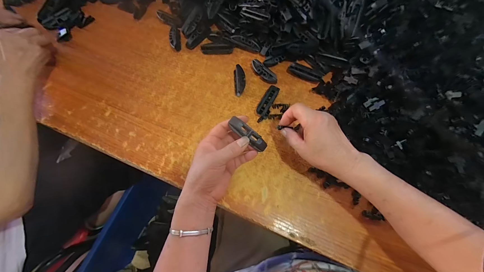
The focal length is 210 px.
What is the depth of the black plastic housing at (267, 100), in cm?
42.3
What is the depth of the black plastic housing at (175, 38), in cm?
48.5
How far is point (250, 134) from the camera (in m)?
0.322
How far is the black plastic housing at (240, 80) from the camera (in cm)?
43.8
